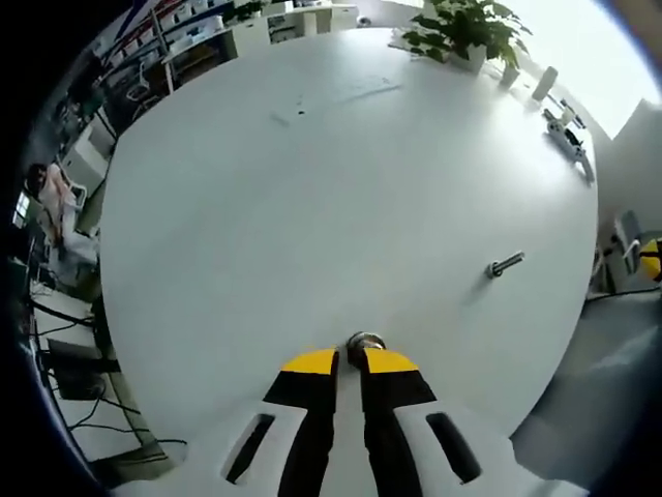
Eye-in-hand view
1. Identify the one closer to the camera: the slim pin near column 506, row 265 or the spot at column 419, row 194.
the slim pin near column 506, row 265
2. Looking at this photo, what's the depth of the spot at column 511, row 150? No need to be exact.
311 millimeters
3. please estimate depth for the spot at column 248, row 167
No need to be exact.
273 millimeters
4. How far away does the spot at column 272, row 137 sit from the point where this was shot? No need to be exact.
294 millimeters
5. Tell me the distance between the camera and the spot at column 385, row 187. No need to be exact.
261 millimeters
